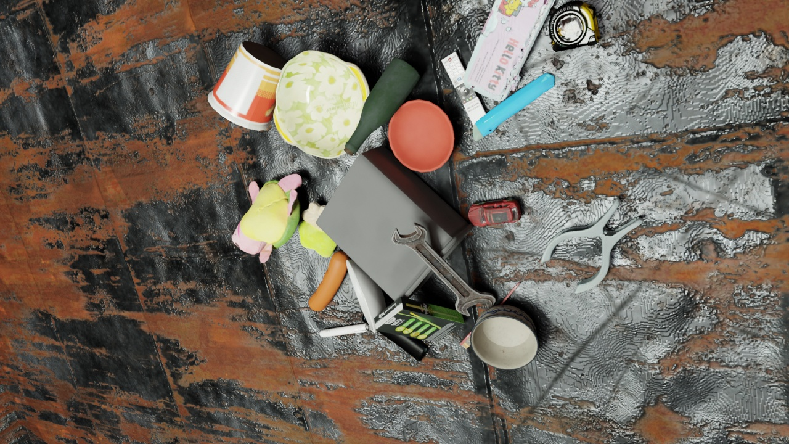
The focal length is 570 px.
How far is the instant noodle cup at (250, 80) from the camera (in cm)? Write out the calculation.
Edges: (273, 51), (231, 122)
Real span across the view: about 15.4 cm
Span in pixels = sqrt((273 - 231)^2 + (122 - 51)^2) = 82 px
Depth = focal length * real span / span in pixels = 570 * 15.4 / 82 = 107.0 cm
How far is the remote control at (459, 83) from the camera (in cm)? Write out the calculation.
Edges: (448, 55), (479, 119)
Real span across the view: about 11.5 cm
Span in pixels = sqrt((479 - 448)^2 + (119 - 55)^2) = 71 px
Depth = focal length * real span / span in pixels = 570 * 11.5 / 71 = 92.3 cm
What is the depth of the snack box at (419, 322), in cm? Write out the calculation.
Edges: (380, 313), (455, 326)
Real span across the view: about 13.9 cm
Span in pixels = sqrt((455 - 380)^2 + (326 - 313)^2) = 76 px
Depth = focal length * real span / span in pixels = 570 * 13.9 / 76 = 104.2 cm
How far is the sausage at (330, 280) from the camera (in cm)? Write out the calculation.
Edges: (345, 253), (314, 311)
Real span across the view: about 13.5 cm
Span in pixels = sqrt((345 - 314)^2 + (311 - 253)^2) = 66 px
Depth = focal length * real span / span in pixels = 570 * 13.5 / 66 = 116.6 cm
